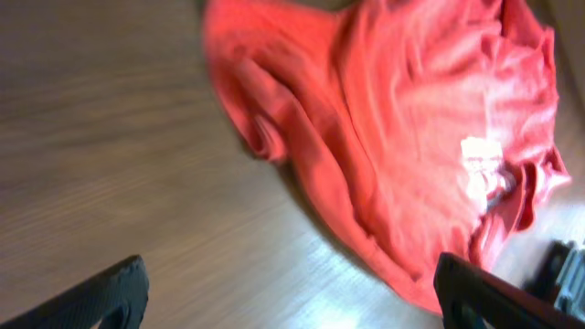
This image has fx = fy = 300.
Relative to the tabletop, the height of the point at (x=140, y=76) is 0mm.
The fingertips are 99mm off the tabletop.
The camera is 187mm above the tabletop.
